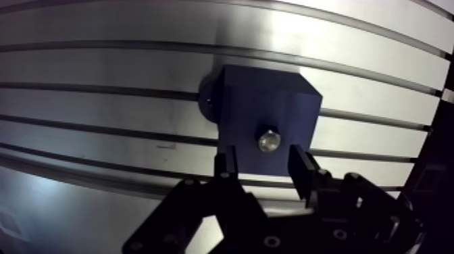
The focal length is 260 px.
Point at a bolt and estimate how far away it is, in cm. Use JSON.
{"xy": [270, 138], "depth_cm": 18.7}
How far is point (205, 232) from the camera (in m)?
0.329
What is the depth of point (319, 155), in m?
0.289
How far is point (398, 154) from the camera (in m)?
0.279
